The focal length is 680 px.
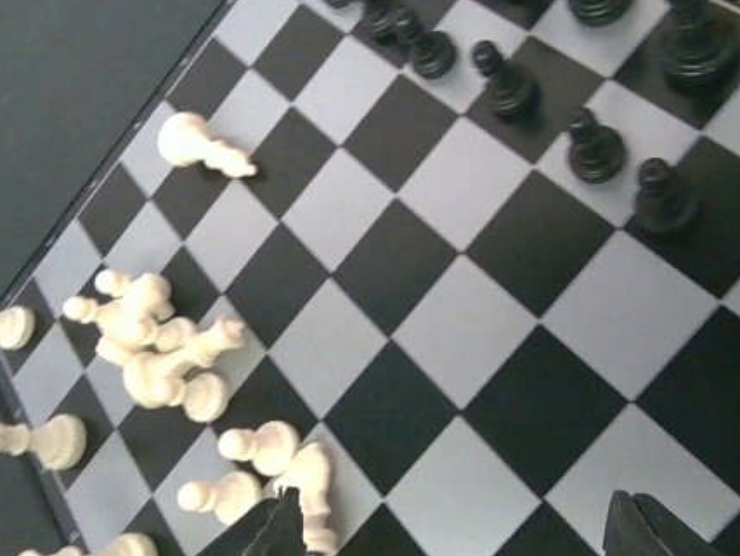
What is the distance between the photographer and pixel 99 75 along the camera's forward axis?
1.144ft

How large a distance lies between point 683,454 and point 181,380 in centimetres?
15.1

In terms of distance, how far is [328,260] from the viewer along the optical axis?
217mm

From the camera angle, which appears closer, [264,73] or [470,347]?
[470,347]

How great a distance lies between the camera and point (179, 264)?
0.254 m

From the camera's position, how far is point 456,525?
0.558 feet

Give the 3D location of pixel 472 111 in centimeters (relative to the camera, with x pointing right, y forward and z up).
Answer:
(3.1, 20.4, 5.0)

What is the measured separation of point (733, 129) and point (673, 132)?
0.57 inches

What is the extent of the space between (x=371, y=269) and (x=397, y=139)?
0.141ft

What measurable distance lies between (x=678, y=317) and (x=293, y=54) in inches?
6.61

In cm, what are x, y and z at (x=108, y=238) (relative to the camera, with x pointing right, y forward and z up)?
(-10.4, 28.1, 1.6)

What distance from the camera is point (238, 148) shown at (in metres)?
0.255

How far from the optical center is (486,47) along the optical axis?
0.588 ft

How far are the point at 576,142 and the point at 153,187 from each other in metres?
0.174

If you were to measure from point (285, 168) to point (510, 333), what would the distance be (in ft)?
0.343

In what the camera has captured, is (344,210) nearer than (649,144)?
No

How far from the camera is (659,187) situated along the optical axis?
0.483ft

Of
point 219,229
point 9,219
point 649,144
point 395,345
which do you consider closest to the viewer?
point 649,144

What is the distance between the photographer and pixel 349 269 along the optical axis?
0.695ft

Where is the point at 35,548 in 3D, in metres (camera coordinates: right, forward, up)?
(-0.132, 0.276, -0.107)

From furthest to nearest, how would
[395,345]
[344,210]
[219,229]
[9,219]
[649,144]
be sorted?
[9,219] → [219,229] → [344,210] → [395,345] → [649,144]

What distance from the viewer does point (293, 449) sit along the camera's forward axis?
0.654ft

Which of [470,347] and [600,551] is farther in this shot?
[470,347]
